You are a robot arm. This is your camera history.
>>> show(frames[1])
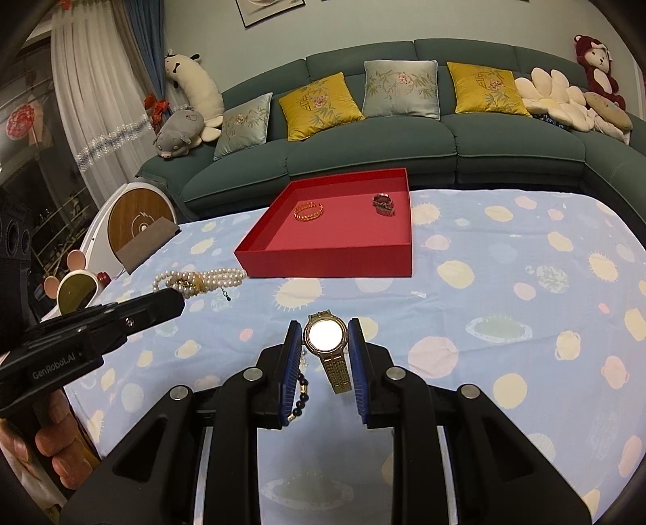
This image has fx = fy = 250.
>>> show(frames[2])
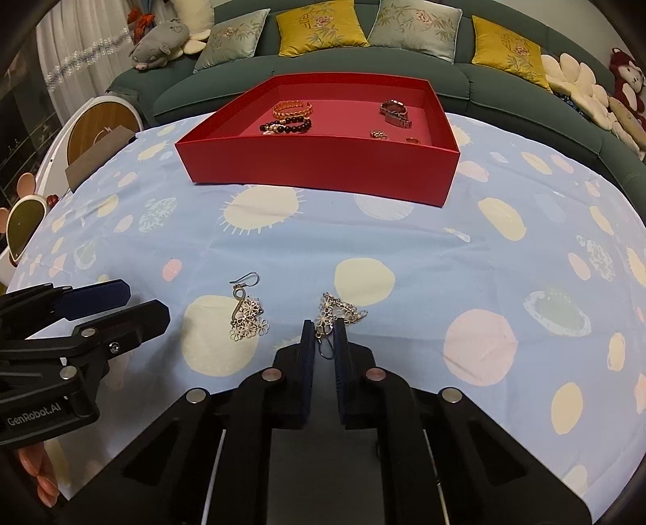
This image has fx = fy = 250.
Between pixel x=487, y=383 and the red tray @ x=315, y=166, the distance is 181 millimeters.
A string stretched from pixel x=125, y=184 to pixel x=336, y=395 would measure 376 millimeters.
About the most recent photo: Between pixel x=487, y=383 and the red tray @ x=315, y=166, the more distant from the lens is the red tray @ x=315, y=166.
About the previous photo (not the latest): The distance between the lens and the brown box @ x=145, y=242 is 598 millimeters.
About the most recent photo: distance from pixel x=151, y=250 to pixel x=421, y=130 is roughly 310 millimeters
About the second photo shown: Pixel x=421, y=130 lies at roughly 251 millimeters from the camera.
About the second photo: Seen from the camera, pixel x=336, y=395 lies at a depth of 107 millimeters.
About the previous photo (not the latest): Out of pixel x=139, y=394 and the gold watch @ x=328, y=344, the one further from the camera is pixel x=139, y=394.
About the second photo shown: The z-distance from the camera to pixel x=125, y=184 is 263 millimeters.
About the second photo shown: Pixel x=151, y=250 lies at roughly 176 millimeters from the camera.
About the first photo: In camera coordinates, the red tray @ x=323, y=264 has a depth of 308 millimeters.
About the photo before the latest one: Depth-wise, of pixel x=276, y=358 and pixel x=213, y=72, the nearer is pixel x=276, y=358.
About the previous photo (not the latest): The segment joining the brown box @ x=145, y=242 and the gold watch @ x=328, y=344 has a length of 722 millimeters.
